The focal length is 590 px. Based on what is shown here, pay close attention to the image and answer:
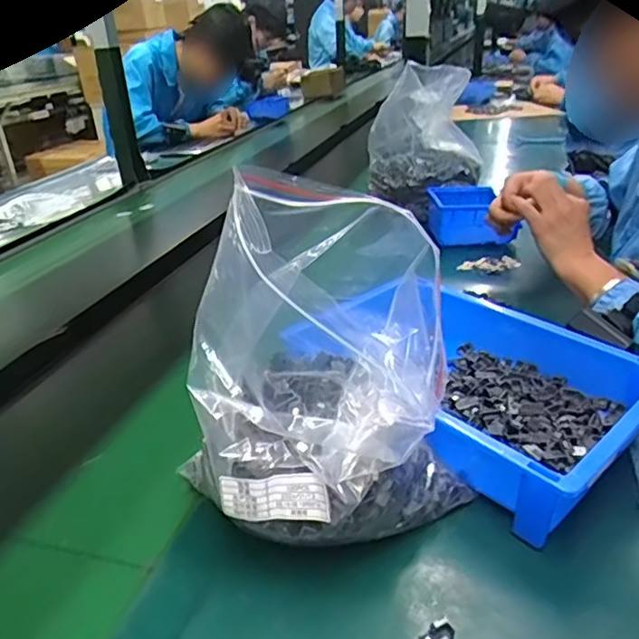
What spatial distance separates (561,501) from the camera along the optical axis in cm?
40.9

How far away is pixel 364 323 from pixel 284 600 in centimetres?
20.5

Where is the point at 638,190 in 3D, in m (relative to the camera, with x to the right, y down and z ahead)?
(0.422, -0.171, 0.786)

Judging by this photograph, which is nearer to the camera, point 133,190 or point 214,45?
point 133,190

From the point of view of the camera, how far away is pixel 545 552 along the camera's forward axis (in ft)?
1.46

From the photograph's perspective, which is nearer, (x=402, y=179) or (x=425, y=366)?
(x=425, y=366)

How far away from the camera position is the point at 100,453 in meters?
0.57

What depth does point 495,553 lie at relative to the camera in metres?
0.45

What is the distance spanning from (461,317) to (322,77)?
2.38m

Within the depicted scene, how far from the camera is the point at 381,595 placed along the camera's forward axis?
41.2 centimetres

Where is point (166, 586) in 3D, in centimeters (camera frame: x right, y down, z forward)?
(-10.8, 18.7, 41.7)

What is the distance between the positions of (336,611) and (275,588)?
0.144 ft

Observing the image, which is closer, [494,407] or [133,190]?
[494,407]

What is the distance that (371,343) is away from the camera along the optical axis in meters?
0.46

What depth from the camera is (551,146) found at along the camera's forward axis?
1496mm

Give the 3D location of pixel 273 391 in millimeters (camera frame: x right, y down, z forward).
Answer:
(-35, 55, 451)

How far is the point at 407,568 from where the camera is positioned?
433mm

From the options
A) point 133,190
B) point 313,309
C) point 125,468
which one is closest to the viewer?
point 313,309

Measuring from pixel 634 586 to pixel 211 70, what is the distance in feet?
6.43

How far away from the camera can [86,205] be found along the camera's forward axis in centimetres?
132.4

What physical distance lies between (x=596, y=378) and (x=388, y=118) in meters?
0.64

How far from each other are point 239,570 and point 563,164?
55.63 inches

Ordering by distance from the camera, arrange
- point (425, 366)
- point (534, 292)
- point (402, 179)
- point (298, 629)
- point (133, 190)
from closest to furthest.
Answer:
1. point (298, 629)
2. point (425, 366)
3. point (534, 292)
4. point (402, 179)
5. point (133, 190)
